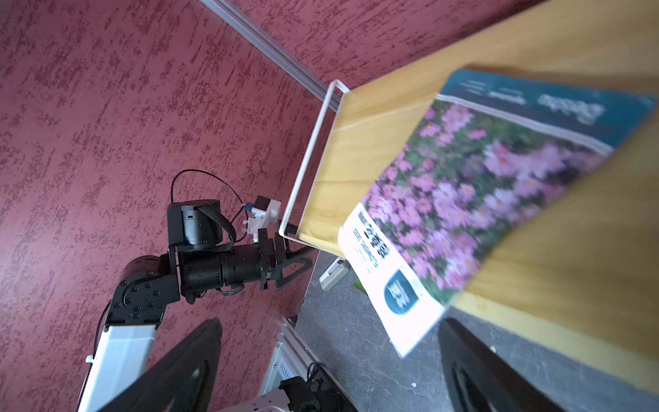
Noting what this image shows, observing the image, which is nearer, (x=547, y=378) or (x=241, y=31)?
(x=547, y=378)

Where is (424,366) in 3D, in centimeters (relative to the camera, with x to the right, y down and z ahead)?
(18.5, 29.0, 43.5)

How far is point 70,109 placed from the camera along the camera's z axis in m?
0.47

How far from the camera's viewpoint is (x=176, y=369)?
70 millimetres

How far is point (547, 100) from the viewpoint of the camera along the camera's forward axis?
4.96 inches

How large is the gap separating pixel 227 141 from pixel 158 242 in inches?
11.70

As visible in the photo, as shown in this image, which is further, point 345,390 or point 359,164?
point 345,390

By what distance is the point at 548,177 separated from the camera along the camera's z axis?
115mm

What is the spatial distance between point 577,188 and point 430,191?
0.07 m

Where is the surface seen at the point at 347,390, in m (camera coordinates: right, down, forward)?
(0.050, 0.411, 0.540)

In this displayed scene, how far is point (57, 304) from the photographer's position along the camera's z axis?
1.593 feet

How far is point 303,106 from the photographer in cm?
76.9

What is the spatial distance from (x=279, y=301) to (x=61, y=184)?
60.7cm

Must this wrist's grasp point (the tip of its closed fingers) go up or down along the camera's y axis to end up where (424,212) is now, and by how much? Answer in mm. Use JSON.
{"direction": "up", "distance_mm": 44}

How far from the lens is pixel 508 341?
0.36 m

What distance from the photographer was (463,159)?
15.3 cm

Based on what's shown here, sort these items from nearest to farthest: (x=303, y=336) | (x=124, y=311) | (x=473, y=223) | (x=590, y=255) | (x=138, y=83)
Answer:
1. (x=590, y=255)
2. (x=473, y=223)
3. (x=124, y=311)
4. (x=138, y=83)
5. (x=303, y=336)

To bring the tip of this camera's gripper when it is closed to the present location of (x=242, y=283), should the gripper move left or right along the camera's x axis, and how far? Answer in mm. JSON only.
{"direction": "left", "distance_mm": 131}

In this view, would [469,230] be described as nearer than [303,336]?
Yes

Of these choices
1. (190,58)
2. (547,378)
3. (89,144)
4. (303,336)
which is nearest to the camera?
(547,378)

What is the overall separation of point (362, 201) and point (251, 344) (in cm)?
73.3

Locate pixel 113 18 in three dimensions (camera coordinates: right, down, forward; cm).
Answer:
(-45.4, -36.6, 49.3)

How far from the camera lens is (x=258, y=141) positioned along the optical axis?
0.69m

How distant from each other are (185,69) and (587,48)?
0.70 meters

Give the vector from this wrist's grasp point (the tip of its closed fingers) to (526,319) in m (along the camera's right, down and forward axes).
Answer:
(0.095, 0.002, 0.015)

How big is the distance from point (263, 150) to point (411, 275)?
0.63m

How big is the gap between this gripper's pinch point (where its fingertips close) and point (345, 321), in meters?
0.57
